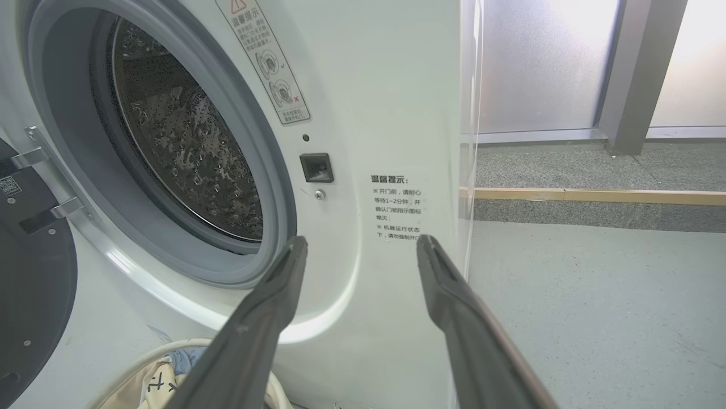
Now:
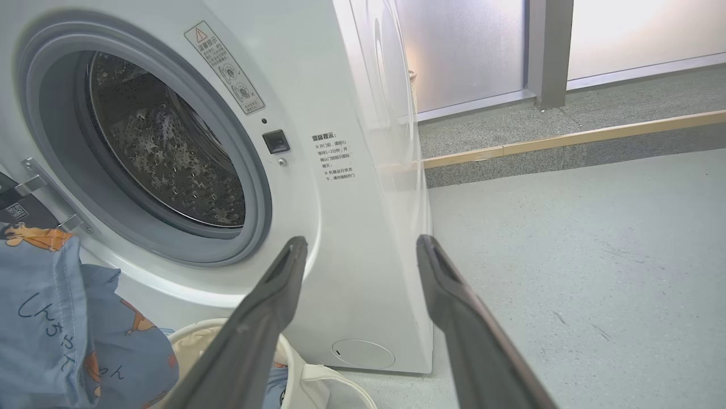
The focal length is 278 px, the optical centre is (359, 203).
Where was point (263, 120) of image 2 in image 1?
[305, 137]
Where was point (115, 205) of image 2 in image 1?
[121, 195]
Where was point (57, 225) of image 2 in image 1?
[53, 206]
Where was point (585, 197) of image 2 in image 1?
[654, 268]
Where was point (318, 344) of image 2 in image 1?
[319, 396]
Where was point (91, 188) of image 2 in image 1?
[95, 172]
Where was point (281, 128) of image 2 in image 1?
[327, 152]
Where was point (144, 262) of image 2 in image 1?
[143, 260]
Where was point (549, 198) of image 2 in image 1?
[611, 261]
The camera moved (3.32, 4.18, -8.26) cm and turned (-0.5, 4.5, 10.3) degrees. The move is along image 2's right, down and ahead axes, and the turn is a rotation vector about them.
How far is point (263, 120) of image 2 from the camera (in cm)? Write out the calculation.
Match in image 1: (305, 137)
Lens distortion: small
With the camera's turn undone = (305, 137) rotated by (0.5, -4.5, -10.3) degrees = (270, 146)
Disparity in y = 146 - 120 = 26 px
Pixels from centre = 146 - 203 = -57 px
Depth = (focal length × move down - pixels from centre × move ahead) / disparity = (278 × 4.18 - (-57) × (-8.26)) / 26 = (1162.04 - 470.82) / 26 = 691.22 / 26 = 26.6 cm
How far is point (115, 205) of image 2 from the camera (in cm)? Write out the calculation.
Match in image 1: (121, 195)
Lens distortion: small
With the camera's turn undone = (121, 195) rotated by (0.5, -4.5, -10.3) degrees = (83, 240)
Disparity in y = 240 - 205 = 35 px
Pixels from centre = 240 - 203 = 37 px
Depth = (focal length × move down - pixels from centre × move ahead) / disparity = (278 × 4.18 - 37 × (-8.26)) / 35 = (1162.04 - (-305.62)) / 35 = 1467.66 / 35 = 41.9 cm
